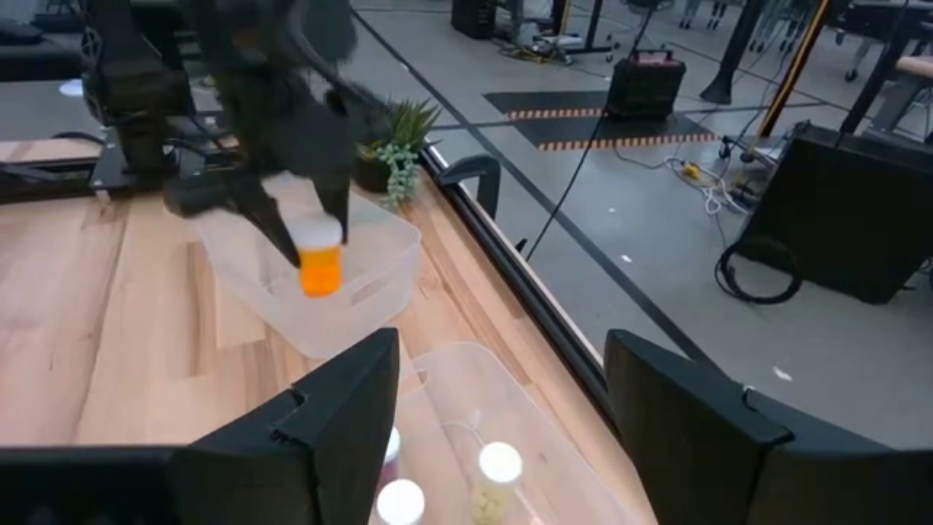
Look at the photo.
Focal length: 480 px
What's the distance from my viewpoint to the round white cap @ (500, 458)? I'd say 293 millimeters.
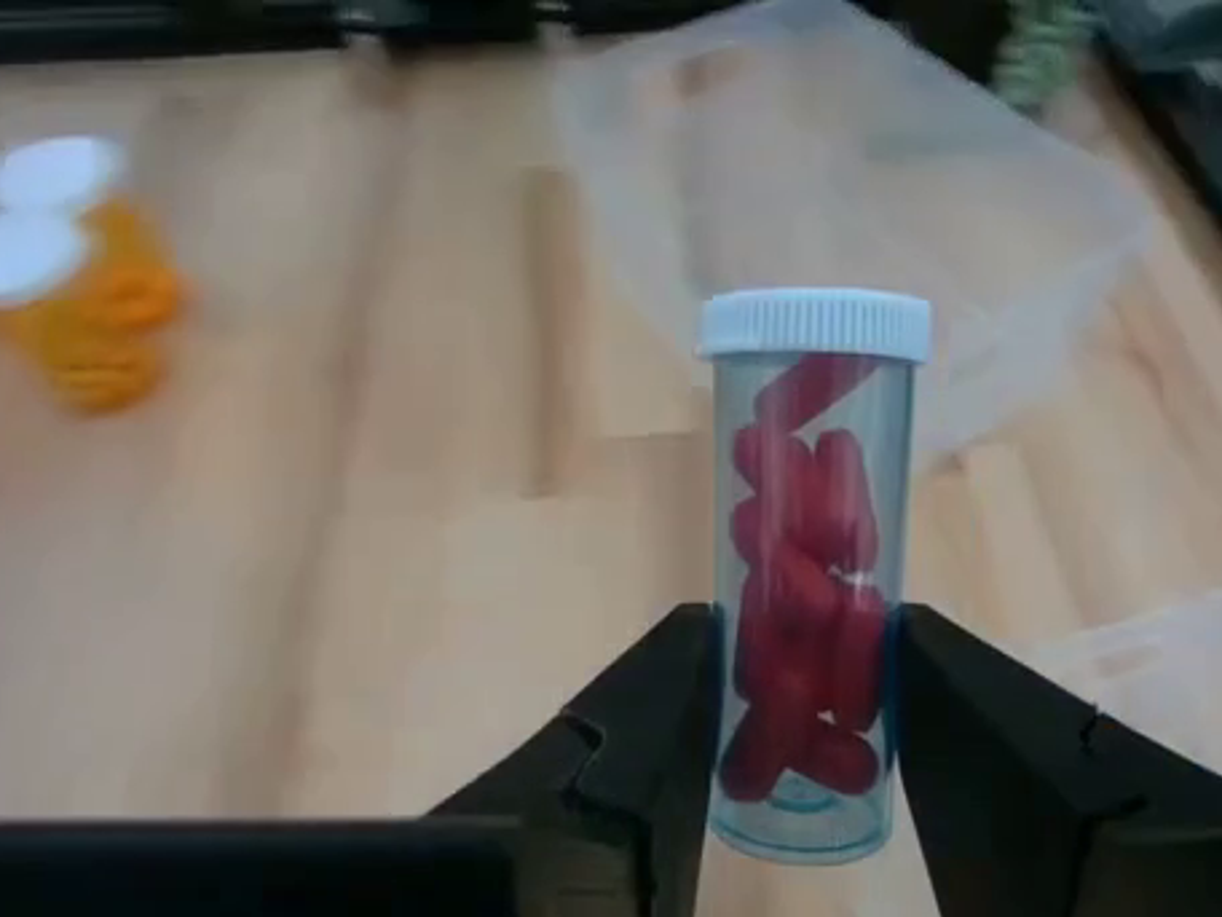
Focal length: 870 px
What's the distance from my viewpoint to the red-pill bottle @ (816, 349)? I'd say 95 millimeters.
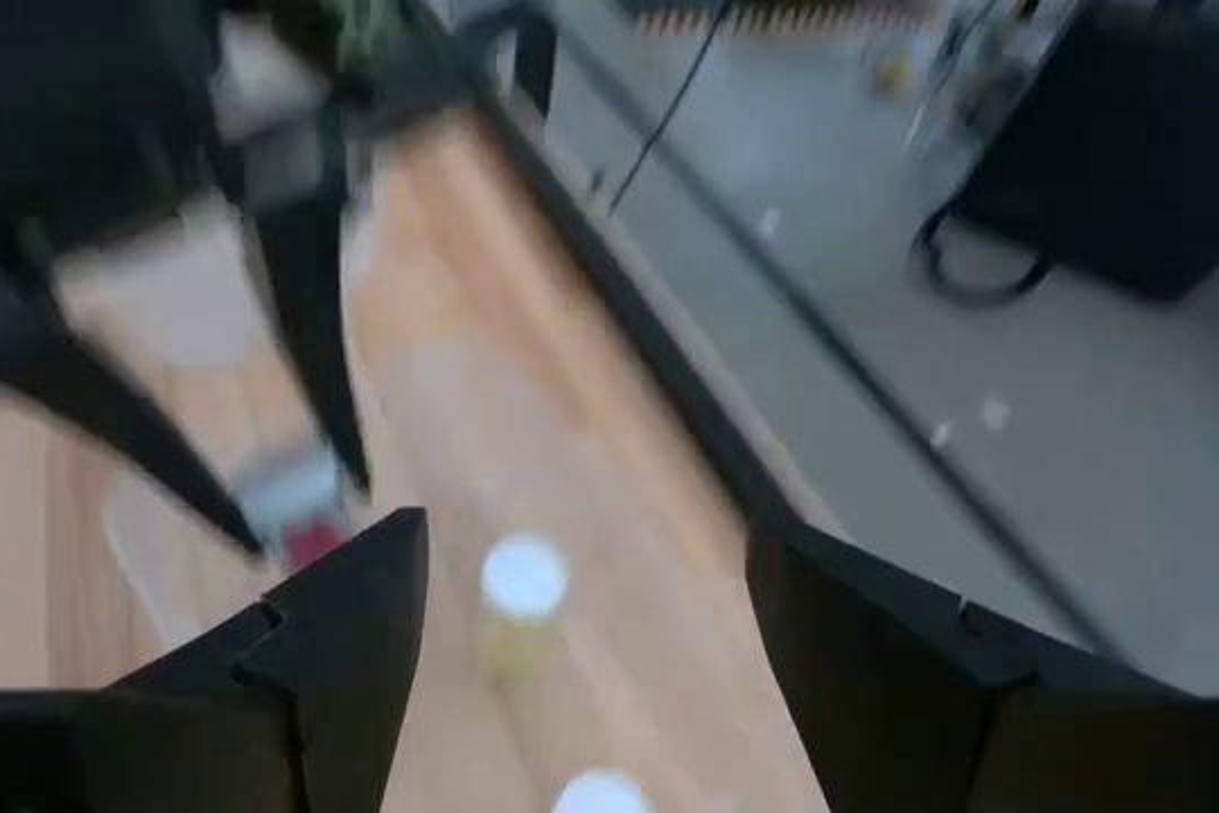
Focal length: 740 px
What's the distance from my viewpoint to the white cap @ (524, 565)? I'd say 233 millimeters.
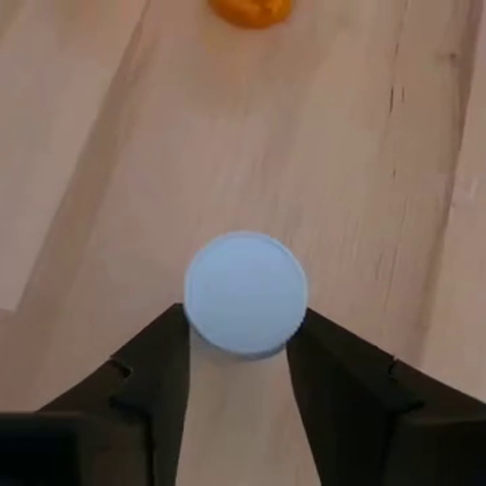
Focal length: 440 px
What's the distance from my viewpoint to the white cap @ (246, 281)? I'd say 90 millimeters.
